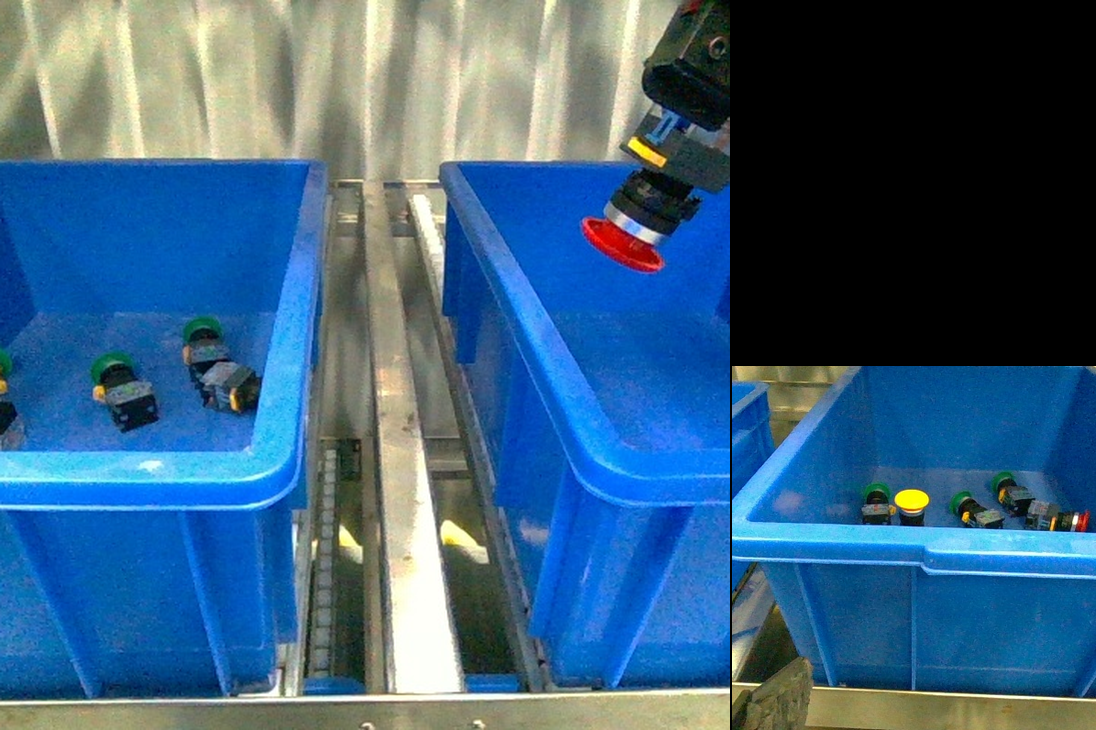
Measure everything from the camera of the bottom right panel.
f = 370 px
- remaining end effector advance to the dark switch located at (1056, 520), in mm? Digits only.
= 375
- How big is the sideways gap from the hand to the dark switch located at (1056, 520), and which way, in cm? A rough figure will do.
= 16 to the right
